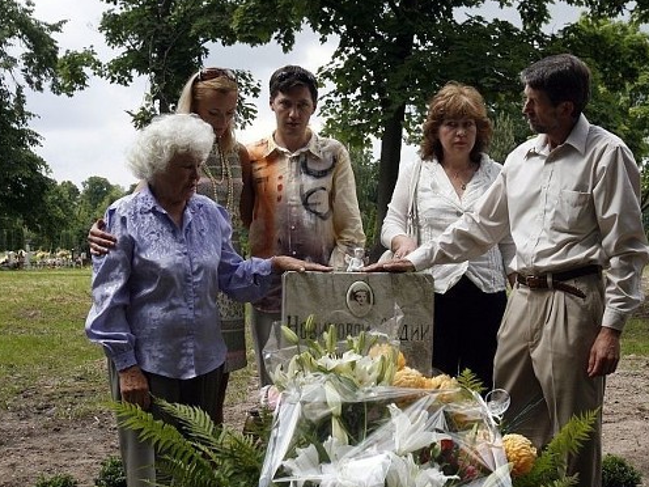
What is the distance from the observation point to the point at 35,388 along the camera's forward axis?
902 cm

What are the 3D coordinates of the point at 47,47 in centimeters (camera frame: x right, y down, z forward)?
(-1080, -765, 3291)

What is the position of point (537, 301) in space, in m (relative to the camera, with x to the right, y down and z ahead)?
(0.85, 0.23, 3.30)

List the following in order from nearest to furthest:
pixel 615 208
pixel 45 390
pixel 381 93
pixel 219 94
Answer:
1. pixel 615 208
2. pixel 219 94
3. pixel 45 390
4. pixel 381 93

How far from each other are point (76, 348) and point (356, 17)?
603cm

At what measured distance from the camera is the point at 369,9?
37.7 ft

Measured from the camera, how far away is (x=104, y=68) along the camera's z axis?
15.8 m

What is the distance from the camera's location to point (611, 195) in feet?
10.1

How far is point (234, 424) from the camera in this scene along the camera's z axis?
6850 millimetres

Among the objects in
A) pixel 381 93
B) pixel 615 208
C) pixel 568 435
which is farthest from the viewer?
pixel 381 93

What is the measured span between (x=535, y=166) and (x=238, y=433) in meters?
1.98

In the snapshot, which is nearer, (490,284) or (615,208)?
(615,208)

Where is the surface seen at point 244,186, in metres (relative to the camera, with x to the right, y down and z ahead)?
(-0.38, -0.27, 3.91)

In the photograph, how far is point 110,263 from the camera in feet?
9.74

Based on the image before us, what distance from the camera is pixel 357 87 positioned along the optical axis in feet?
36.9

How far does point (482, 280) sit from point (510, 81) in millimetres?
7329

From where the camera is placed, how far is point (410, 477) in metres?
1.44

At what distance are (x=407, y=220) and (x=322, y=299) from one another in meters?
1.23

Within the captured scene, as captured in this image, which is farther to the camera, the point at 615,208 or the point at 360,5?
the point at 360,5

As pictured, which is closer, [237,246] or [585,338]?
[585,338]

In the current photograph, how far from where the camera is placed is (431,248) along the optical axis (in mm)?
3427

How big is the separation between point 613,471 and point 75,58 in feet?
46.8

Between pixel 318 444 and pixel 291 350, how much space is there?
506 mm
